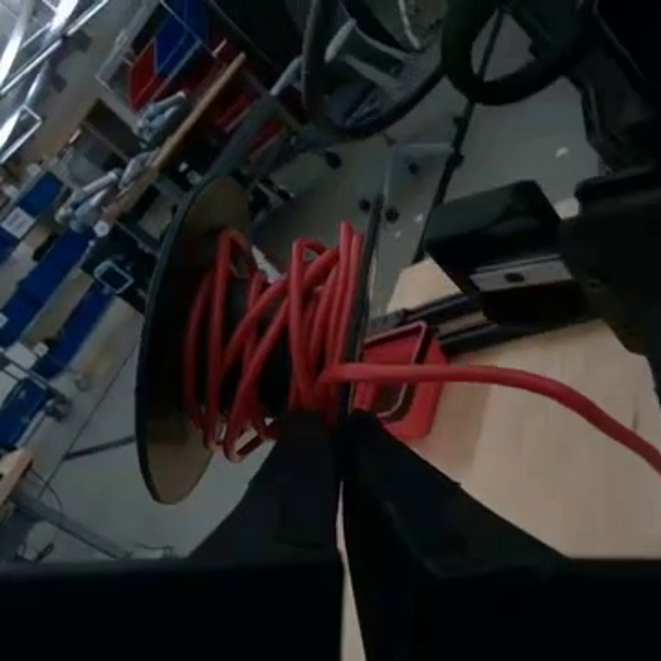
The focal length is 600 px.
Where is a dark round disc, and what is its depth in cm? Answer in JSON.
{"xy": [171, 450], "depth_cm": 11.5}
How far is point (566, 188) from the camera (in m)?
2.07
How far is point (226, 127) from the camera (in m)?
3.91
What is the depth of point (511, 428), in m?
0.50
